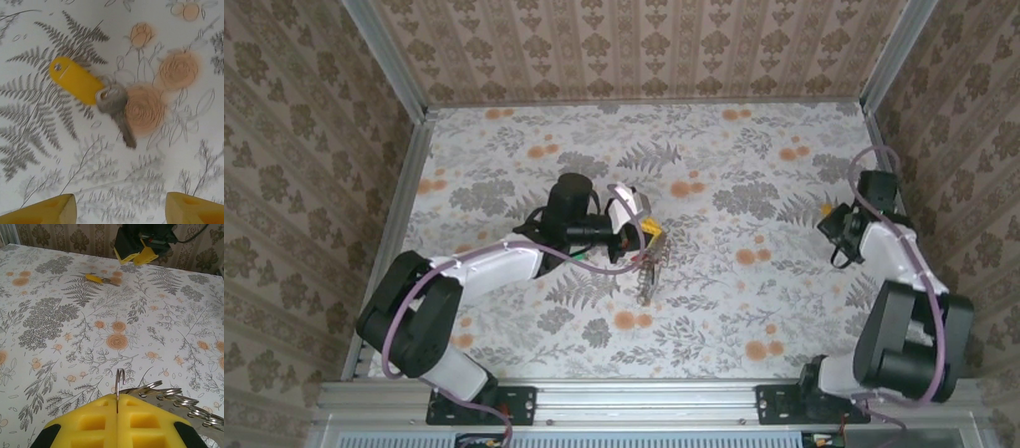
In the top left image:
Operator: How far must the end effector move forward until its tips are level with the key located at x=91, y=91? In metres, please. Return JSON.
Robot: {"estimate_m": 0.087}
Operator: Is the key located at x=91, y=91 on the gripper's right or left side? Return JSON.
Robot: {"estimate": "left"}
